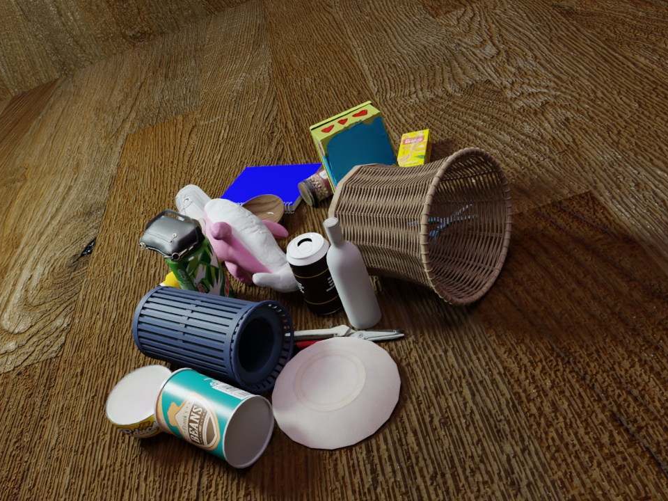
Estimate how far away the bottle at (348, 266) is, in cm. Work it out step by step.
Opposite edges: (329, 217), (369, 328)
Real size ≈ 17.8 cm
Size in the image = √((369 - 329)² + (328 - 217)²) = 118 px
Focal length ≈ 640 px
Distance from the camera = focal length · real size / size in the image = 640 · 17.8 / 118 = 96.5 cm
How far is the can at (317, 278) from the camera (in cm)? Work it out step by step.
Opposite edges: (304, 233), (321, 315)
Real size ≈ 13.7 cm
Size in the image = √((321 - 304)² + (315 - 233)²) = 84 px
Distance from the camera = focal length · real size / size in the image = 640 · 13.7 / 84 = 104.4 cm
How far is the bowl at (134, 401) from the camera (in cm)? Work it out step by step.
Opposite edges: (144, 366), (144, 438)
Real size ≈ 11.2 cm
Size in the image = 438 - 366 = 72 px
Distance from the camera = focal length · real size / size in the image = 640 · 11.2 / 72 = 99.6 cm
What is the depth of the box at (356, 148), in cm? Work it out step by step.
Opposite edges: (321, 160), (387, 132)
Real size ≈ 12.9 cm
Size in the image = √((387 - 321)² + (160 - 132)²) = 72 px
Distance from the camera = focal length · real size / size in the image = 640 · 12.9 / 72 = 114.7 cm
